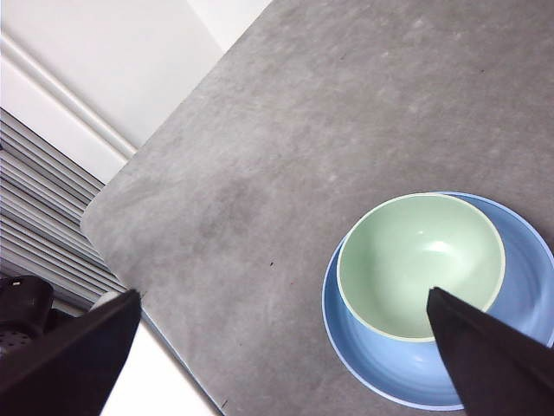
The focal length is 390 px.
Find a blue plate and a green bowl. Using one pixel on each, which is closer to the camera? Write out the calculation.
Blue plate: at (407, 373), depth ≈ 33.0 cm
Green bowl: at (421, 242), depth ≈ 37.4 cm
Comparison: 33.0 < 37.4
Answer: blue plate
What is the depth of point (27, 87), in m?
1.103
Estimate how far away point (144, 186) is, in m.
0.712
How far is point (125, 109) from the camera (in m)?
1.279
